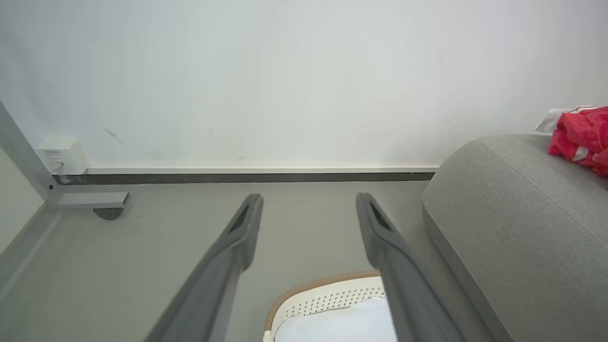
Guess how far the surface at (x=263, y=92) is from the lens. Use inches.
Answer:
24.5in.
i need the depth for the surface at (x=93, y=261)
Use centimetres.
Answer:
54.0cm.
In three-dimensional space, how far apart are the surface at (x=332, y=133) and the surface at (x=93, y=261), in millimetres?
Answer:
722mm.
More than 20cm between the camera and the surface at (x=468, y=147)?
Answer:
Yes.
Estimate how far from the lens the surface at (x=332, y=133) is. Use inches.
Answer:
29.0in.
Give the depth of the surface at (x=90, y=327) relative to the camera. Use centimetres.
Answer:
43.8cm.
